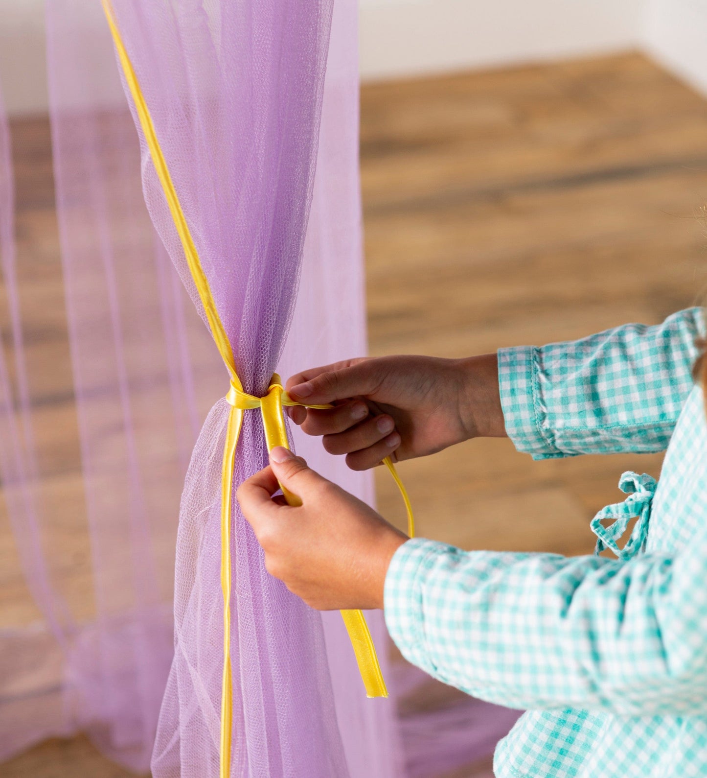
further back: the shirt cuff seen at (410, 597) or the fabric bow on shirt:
the fabric bow on shirt
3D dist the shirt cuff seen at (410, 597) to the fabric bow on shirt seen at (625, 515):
22.0 centimetres
